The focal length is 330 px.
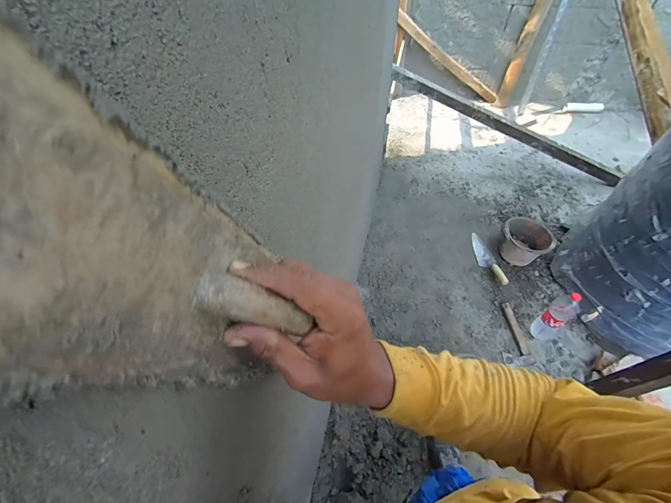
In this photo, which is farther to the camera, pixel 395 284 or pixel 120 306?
pixel 395 284

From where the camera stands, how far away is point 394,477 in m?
1.181

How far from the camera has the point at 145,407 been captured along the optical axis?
16.2 centimetres

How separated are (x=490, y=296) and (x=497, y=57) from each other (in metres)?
1.807

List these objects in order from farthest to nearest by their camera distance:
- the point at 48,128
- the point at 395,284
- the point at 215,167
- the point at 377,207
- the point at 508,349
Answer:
the point at 377,207 > the point at 395,284 > the point at 508,349 > the point at 215,167 > the point at 48,128

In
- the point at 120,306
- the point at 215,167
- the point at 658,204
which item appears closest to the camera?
the point at 120,306

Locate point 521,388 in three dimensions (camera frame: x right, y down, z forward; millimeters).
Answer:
(182, 134, 319)

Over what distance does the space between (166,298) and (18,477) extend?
7.3 cm

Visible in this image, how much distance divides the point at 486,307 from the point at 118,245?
170.3cm

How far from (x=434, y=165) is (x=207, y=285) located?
89.24 inches

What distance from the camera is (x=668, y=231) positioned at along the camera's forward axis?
105.1 centimetres

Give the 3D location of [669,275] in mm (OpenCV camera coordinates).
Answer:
(1097, 79, 1075)

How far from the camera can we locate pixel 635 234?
1145 mm

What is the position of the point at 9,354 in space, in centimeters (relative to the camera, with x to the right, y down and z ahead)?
(-8.8, 2.8, 8.9)

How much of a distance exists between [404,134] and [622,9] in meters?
1.273

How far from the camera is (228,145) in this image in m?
0.198

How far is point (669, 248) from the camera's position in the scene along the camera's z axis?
104.5cm

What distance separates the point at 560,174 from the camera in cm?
206.8

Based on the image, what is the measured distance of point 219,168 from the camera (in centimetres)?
19.3

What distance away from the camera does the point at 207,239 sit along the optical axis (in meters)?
0.180

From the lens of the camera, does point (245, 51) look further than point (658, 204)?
No

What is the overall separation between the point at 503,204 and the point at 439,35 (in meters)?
1.329

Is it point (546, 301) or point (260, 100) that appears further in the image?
point (546, 301)
